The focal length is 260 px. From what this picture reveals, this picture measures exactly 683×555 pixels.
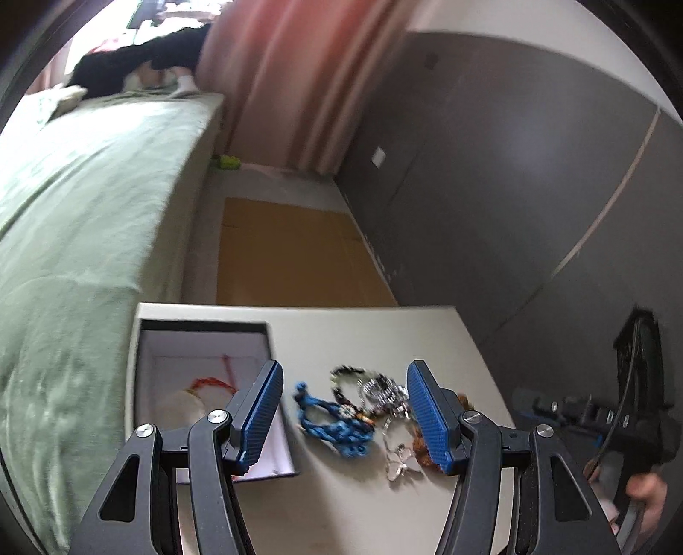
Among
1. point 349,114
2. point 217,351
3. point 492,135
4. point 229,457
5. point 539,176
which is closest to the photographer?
point 229,457

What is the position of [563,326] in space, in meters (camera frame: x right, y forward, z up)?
(0.555, 0.488, -0.073)

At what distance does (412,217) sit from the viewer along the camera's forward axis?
1.013 m

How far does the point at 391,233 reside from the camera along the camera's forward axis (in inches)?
44.67

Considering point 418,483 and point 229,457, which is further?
point 418,483

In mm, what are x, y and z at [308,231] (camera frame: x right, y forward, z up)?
(-161, 1183, 303)

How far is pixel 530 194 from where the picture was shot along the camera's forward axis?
0.561m

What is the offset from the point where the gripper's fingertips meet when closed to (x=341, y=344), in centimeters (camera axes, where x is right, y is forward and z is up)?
(-0.1, 15.7, -1.7)

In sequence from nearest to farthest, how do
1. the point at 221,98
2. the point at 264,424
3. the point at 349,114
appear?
the point at 264,424 → the point at 221,98 → the point at 349,114

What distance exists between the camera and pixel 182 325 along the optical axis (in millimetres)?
171

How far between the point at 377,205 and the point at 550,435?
1.281m

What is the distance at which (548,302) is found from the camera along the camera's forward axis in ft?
1.746

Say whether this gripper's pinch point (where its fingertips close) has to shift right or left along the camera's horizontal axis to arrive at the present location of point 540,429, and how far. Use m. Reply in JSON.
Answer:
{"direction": "right", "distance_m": 0.065}

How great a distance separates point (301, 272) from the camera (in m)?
0.992

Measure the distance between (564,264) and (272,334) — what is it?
0.685 m

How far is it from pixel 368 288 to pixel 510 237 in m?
0.597

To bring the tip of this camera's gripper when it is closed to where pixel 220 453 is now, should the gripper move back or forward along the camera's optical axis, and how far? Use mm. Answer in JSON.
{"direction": "back", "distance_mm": 71}

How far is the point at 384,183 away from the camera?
3.867 ft

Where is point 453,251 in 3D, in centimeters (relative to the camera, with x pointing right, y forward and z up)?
(37.6, 83.0, 15.6)

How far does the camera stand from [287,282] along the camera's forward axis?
3.059ft

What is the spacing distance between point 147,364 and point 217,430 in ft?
0.466

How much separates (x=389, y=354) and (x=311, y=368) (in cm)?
10.1

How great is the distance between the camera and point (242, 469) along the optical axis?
0.061 m

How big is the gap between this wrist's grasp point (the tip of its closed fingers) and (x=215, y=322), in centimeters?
11.1

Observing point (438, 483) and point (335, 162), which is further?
point (335, 162)

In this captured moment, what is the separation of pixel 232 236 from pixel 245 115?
77.1 centimetres

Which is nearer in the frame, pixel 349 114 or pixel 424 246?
pixel 424 246
